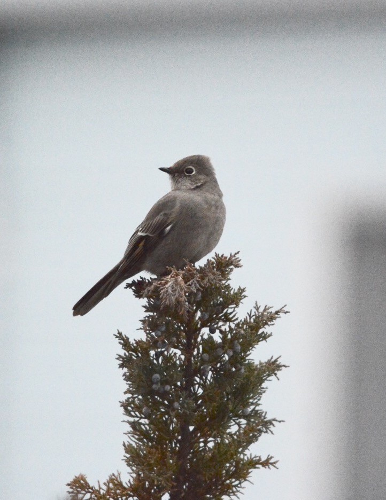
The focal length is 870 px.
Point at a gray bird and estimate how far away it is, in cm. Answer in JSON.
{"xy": [170, 229], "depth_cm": 80.4}
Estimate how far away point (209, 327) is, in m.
0.686
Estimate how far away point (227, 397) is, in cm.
67.2
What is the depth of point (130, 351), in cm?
68.8
